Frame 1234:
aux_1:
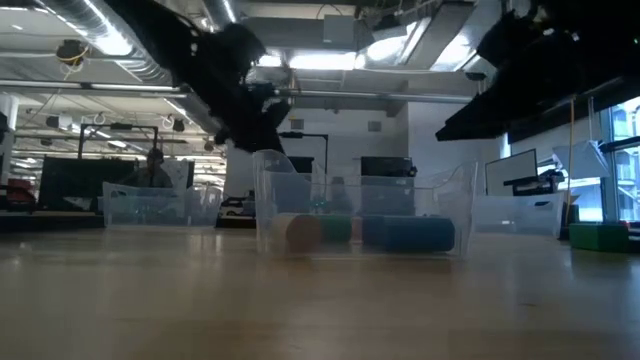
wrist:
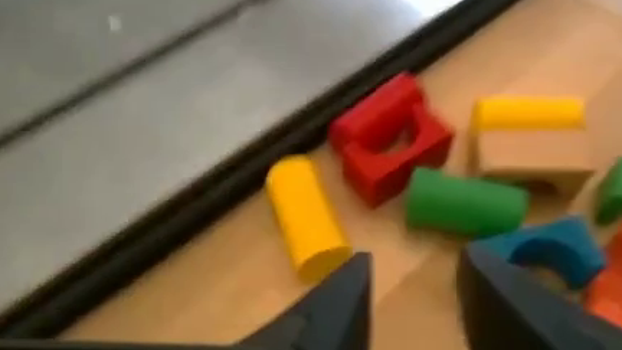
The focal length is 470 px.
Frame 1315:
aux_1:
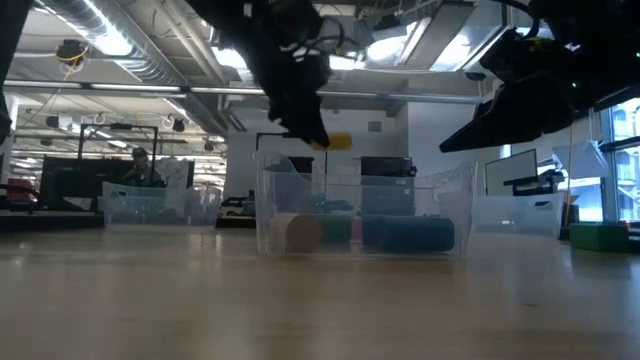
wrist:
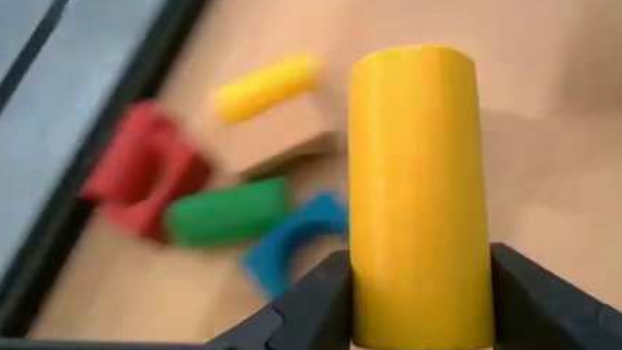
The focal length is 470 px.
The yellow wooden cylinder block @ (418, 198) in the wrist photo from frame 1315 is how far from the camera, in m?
0.087 m.
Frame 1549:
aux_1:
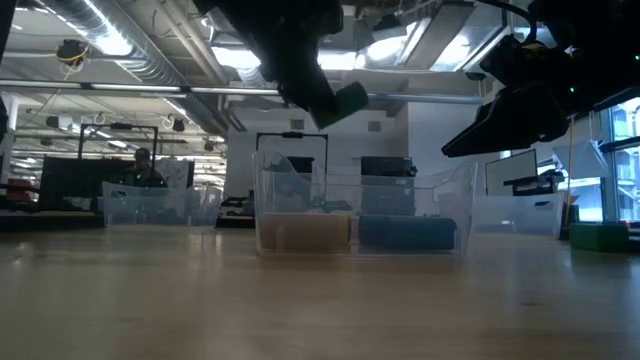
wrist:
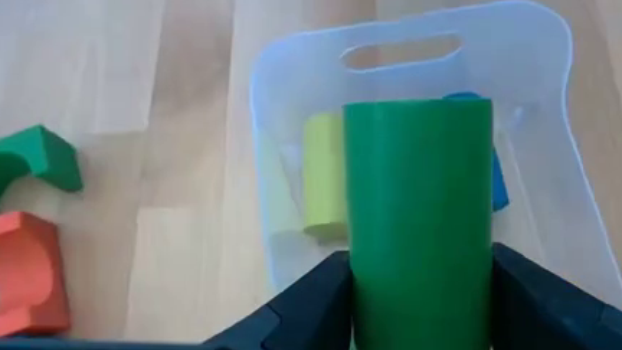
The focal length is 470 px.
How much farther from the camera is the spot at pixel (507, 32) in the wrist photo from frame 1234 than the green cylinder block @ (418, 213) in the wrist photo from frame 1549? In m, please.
0.267 m.
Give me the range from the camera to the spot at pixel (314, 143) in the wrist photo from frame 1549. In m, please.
0.241 m.
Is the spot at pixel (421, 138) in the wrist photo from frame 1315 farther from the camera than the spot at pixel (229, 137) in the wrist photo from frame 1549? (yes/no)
No.
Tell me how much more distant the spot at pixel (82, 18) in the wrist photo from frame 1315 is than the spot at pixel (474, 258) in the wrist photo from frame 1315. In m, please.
1.539 m.
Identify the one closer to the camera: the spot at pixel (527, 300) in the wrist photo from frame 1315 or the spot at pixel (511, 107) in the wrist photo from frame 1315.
The spot at pixel (527, 300) in the wrist photo from frame 1315.
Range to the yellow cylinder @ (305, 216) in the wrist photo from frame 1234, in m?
0.242 m.
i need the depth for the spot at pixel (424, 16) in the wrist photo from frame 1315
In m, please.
0.295 m.
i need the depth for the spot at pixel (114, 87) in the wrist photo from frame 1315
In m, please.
0.310 m.
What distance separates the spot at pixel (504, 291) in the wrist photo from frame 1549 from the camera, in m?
0.083 m.
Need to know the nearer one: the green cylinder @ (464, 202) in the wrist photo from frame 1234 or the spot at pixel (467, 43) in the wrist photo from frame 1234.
The green cylinder @ (464, 202) in the wrist photo from frame 1234.
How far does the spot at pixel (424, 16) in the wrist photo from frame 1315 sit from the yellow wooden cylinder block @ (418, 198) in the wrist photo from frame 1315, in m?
0.239 m.
